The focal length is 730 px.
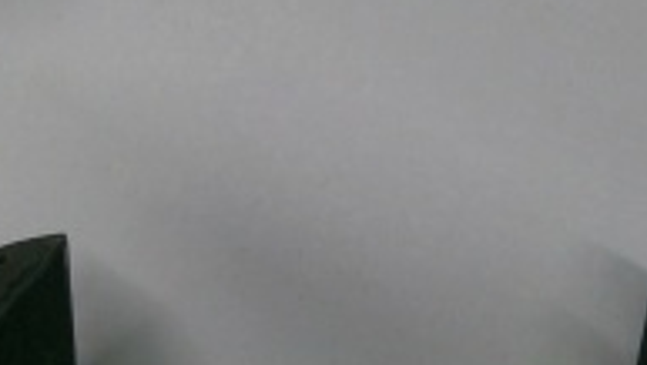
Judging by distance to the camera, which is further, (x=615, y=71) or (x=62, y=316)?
(x=615, y=71)

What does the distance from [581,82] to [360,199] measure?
0.153ft

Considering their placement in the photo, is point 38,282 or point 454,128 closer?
point 38,282

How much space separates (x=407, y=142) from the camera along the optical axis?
4.82 inches

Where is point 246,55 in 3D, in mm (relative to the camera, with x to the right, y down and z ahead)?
(-14, -23, 131)

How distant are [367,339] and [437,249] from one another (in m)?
0.02

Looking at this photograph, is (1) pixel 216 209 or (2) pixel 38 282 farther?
(1) pixel 216 209

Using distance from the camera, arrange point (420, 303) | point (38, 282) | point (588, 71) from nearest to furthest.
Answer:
point (38, 282)
point (420, 303)
point (588, 71)

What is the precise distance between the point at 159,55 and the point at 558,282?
77 millimetres

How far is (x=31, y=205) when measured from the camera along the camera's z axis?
0.11 m

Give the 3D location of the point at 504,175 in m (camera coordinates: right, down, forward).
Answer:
(0.029, -0.001, 0.120)

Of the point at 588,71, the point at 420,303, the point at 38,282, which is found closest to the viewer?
the point at 38,282

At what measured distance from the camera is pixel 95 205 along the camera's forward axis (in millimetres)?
113

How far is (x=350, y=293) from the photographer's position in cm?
10.7

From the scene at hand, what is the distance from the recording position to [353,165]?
0.392 feet

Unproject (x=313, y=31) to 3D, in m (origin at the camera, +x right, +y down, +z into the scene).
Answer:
(-0.002, -0.027, 0.135)

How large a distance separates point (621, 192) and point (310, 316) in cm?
5.4

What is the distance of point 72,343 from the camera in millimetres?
93

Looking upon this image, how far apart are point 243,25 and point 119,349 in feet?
0.21

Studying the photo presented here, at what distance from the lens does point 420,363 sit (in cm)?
10.2

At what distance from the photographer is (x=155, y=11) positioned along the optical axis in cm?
13.6

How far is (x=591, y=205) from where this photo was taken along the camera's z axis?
117mm
